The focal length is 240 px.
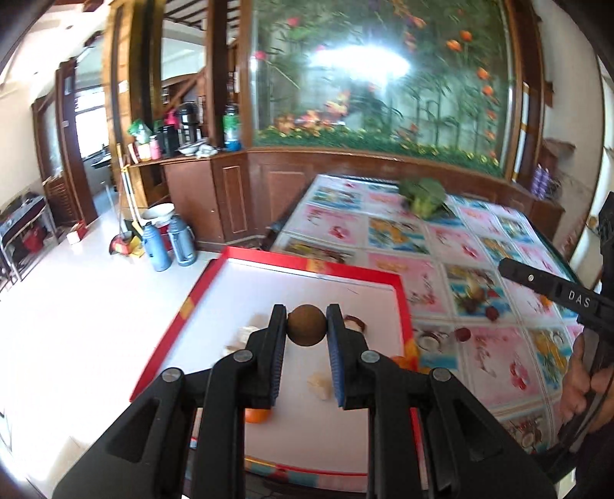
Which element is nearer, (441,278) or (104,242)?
(441,278)

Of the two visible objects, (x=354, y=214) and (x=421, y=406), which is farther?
(x=354, y=214)

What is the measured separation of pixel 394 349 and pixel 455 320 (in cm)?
11.5

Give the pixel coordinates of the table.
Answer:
[499,345]

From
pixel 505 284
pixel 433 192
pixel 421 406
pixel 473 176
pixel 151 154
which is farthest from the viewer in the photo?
pixel 151 154

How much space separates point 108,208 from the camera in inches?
99.84

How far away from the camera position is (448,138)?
1.16m

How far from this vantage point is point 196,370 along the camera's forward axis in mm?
205

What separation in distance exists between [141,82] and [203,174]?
3.702 ft

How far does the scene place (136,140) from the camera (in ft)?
4.29

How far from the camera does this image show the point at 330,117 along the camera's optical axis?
1226 mm

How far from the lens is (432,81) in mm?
983

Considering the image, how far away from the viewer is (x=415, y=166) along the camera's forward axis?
121.1 cm

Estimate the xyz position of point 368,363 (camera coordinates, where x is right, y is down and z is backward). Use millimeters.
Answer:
(22, 38, -74)

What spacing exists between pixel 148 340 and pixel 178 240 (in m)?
0.70

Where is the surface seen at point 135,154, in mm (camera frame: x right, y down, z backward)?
(-1302, -755, -1355)

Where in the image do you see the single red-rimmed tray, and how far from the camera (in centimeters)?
(403, 307), 27.4 centimeters

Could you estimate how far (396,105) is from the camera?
1129 millimetres

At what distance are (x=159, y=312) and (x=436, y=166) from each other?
1876 mm
